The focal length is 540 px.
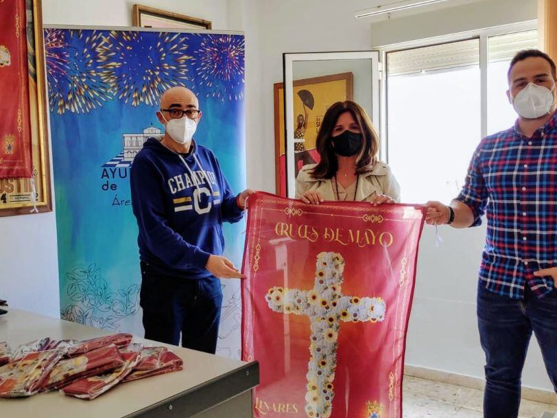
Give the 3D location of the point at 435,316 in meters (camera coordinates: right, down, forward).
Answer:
(1.02, 0.70, 3.61)

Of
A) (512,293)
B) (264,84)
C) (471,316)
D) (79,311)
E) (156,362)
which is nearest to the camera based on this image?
(156,362)

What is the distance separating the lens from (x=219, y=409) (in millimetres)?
1424

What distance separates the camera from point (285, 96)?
3.72m

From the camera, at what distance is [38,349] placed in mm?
1520

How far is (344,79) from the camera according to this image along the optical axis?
3765 millimetres

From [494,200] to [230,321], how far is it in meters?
1.51

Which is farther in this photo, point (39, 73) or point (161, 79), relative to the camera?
point (161, 79)

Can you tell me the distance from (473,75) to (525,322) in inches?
75.4

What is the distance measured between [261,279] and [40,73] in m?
1.32

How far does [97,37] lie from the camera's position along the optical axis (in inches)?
102

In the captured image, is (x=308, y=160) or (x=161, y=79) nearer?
(x=161, y=79)

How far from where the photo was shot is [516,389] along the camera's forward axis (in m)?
2.18

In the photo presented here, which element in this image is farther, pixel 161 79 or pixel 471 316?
pixel 471 316

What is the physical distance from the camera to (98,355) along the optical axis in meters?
1.42

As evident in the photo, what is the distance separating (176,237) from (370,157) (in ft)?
2.86

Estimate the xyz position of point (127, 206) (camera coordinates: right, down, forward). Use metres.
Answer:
(-0.76, -0.01, 2.69)

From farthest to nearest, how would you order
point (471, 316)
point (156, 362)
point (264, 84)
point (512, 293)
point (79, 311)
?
1. point (264, 84)
2. point (471, 316)
3. point (79, 311)
4. point (512, 293)
5. point (156, 362)

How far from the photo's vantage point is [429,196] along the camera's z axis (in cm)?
376

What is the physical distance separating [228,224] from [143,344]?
1338mm

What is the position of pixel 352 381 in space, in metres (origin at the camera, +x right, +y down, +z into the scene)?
(0.29, 0.67, 2.14)

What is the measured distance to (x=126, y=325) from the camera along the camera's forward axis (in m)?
2.69

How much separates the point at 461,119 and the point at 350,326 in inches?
77.0
